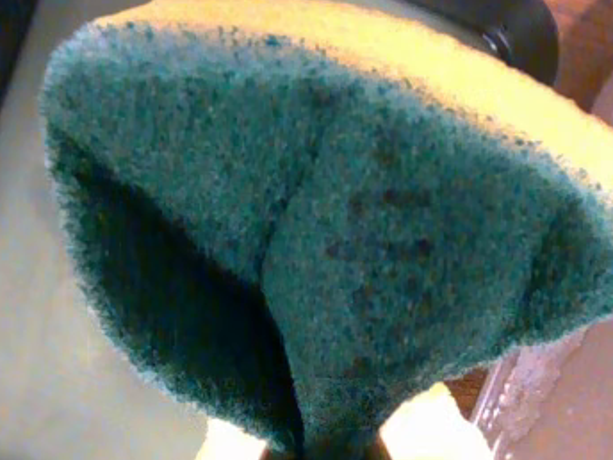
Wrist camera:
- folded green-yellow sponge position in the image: <348, 221>
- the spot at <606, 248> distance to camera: 62 millimeters
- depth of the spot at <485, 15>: 192 millimeters
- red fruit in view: No
